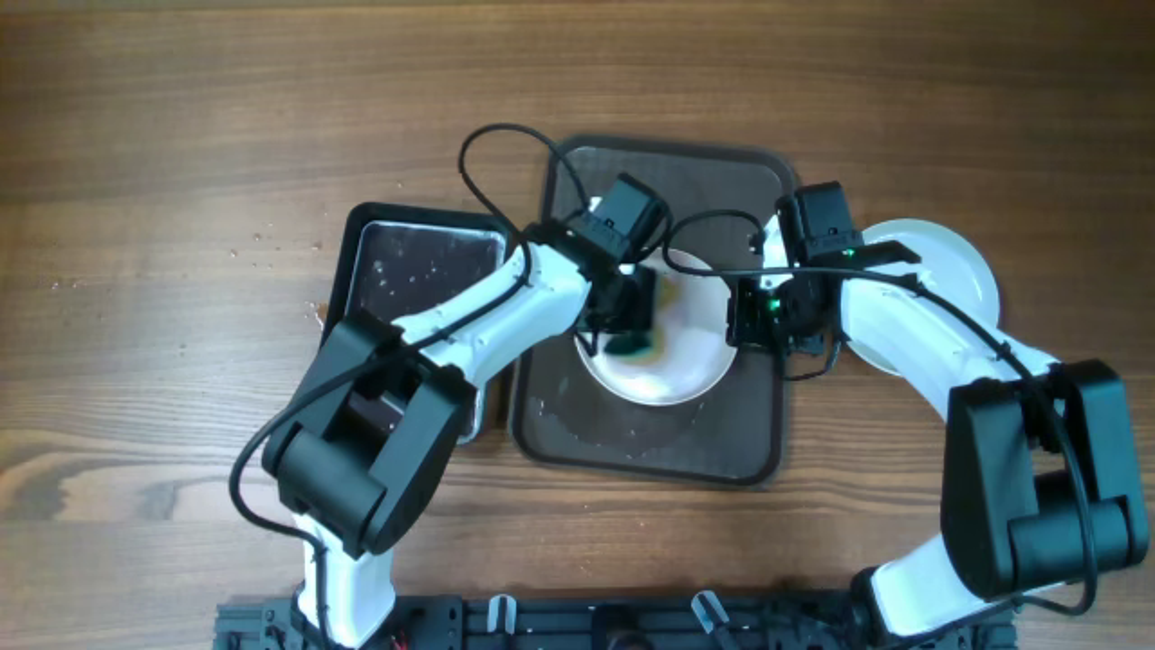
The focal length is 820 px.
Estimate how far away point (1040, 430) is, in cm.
49.3
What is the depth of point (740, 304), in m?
0.815
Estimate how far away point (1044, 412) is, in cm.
48.7
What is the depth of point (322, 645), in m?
0.686
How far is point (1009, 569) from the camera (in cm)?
45.3
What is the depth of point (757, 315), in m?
0.818
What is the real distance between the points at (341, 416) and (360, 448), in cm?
2.7
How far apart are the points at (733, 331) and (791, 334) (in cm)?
5.7
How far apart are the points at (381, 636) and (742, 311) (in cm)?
44.5
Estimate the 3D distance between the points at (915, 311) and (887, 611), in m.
0.262
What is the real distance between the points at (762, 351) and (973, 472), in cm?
38.2
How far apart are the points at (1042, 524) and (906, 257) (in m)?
0.247
